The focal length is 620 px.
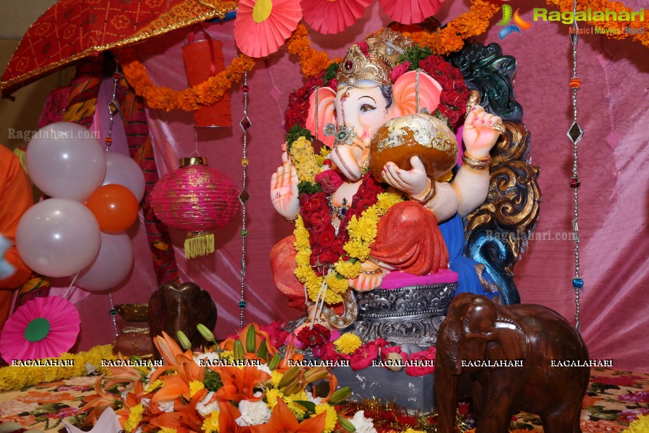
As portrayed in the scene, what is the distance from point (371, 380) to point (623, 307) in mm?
1728

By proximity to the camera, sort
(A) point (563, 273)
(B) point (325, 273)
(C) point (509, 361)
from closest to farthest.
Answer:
(C) point (509, 361) → (B) point (325, 273) → (A) point (563, 273)

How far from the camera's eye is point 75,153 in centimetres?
398

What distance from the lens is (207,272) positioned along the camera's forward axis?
16.1 ft

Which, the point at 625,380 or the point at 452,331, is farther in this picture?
the point at 625,380

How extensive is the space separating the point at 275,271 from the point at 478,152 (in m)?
1.20

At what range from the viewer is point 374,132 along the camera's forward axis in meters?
3.03

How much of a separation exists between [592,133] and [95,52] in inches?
127

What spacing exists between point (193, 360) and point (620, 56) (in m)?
2.81

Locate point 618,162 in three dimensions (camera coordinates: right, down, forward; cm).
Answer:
(165, -30, 351)

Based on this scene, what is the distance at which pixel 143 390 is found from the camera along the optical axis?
2332 millimetres

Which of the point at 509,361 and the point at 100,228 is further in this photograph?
the point at 100,228

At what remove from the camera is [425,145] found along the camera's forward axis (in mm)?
2701

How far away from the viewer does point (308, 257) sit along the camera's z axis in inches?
123

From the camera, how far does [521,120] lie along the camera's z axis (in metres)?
3.33

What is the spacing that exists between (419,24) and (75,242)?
2395 millimetres

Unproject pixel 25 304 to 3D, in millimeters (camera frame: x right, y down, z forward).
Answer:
(-1957, 574, 4070)

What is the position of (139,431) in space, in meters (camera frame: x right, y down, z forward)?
(-0.68, 0.79, 2.29)

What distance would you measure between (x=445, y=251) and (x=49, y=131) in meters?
2.66

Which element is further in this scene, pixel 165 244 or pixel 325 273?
pixel 165 244

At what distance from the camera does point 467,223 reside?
11.0ft

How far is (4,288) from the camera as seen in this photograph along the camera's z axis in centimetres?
411

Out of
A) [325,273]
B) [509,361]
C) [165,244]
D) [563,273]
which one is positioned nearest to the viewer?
[509,361]
